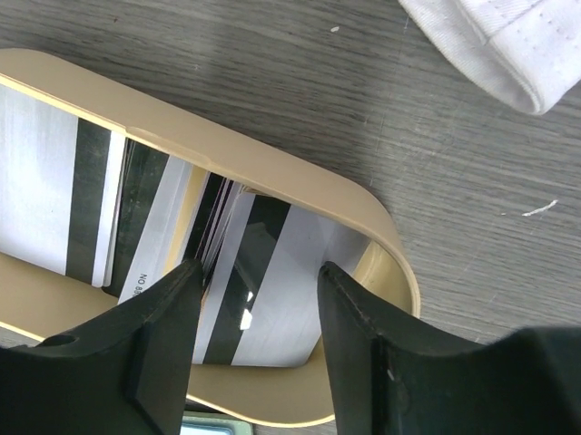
The range from the camera to the point at (253, 63) is 13.7 centimetres.
The camera depth at the point at (487, 334) is 18.2 centimetres.
The point at (339, 255) lies at roughly 14.4 centimetres from the camera.
